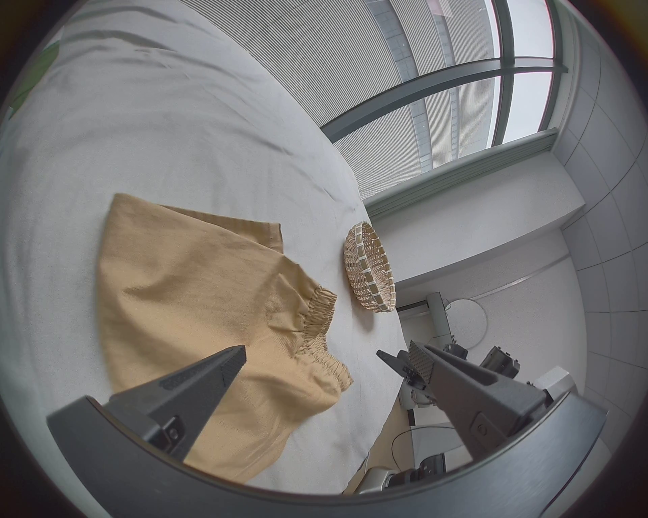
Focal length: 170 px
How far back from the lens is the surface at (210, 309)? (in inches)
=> 5 in
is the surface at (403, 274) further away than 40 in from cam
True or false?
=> True
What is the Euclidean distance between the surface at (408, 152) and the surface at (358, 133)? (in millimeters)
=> 513 mm
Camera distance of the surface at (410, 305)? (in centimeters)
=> 213 cm
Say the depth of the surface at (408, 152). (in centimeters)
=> 126 cm
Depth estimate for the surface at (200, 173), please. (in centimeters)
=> 18 cm
